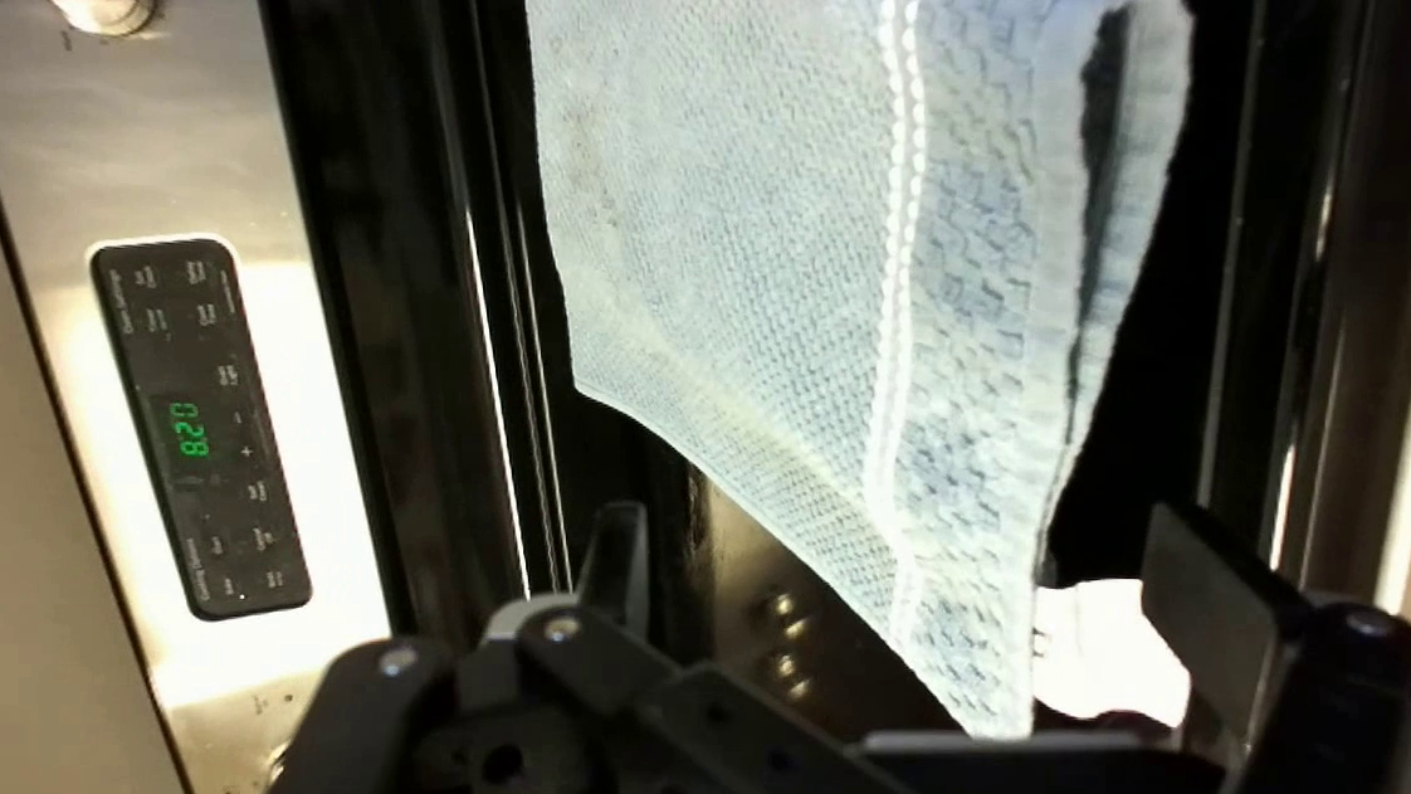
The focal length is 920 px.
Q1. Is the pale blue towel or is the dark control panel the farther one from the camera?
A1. The dark control panel.

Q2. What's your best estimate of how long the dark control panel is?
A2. 9.6 inches.

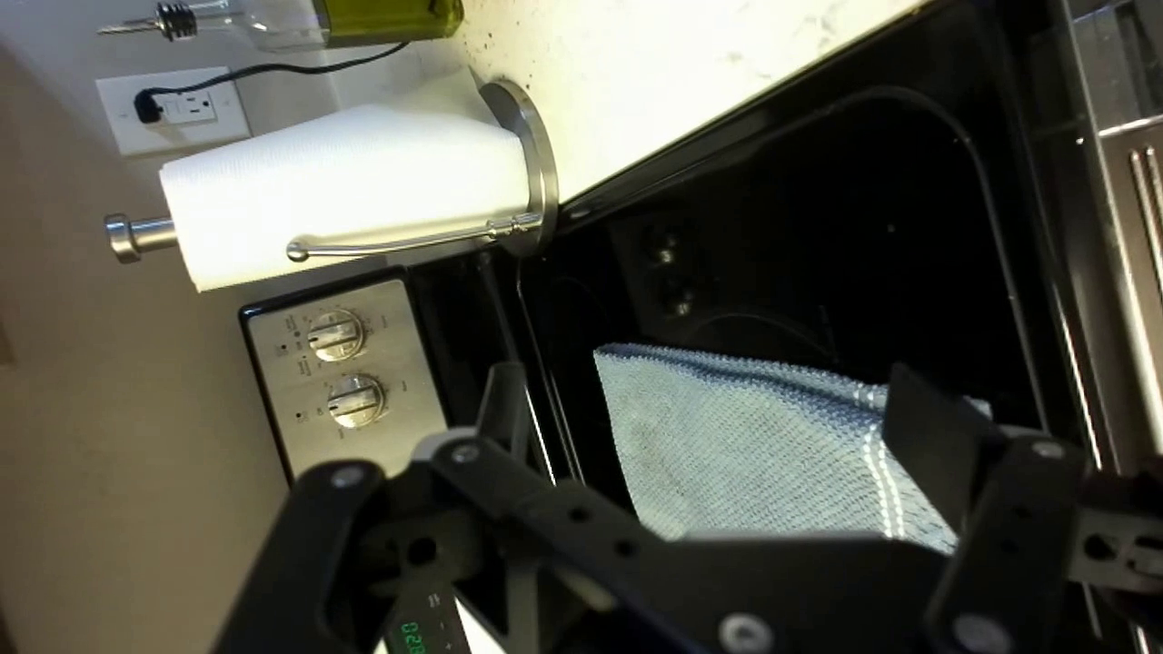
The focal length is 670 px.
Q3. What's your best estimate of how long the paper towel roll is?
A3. 11.6 inches.

